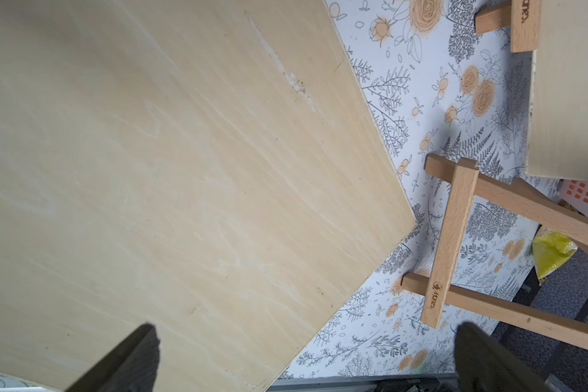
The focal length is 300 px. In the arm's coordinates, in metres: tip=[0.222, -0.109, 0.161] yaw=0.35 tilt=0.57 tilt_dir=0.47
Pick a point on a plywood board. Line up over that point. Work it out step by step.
Plywood board: at (100, 105)
Spot straight below the gripper: (189, 169)
Gap right in the image ≈ -0.041 m
Gap up in the image ≈ 0.046 m
Image right, in the arm's axes = (cos(yaw), sin(yaw)) = (cos(0.35), sin(0.35)) = (0.939, 0.343)
Image up, in the arm's axes = (-sin(yaw), cos(yaw)) = (-0.343, 0.939)
Move = gap right * image right + gap up * image up = -0.041 * (0.939, 0.343) + 0.046 * (-0.343, 0.939) = (-0.054, 0.029) m
Goal = tip + move = (0.222, -0.109) + (-0.054, 0.029) = (0.168, -0.080) m
Distance to move = sqrt((-0.054)^2 + 0.029^2) = 0.061 m
Lined up to begin with (within 0.02 m)? 0.061 >= 0.02, so no
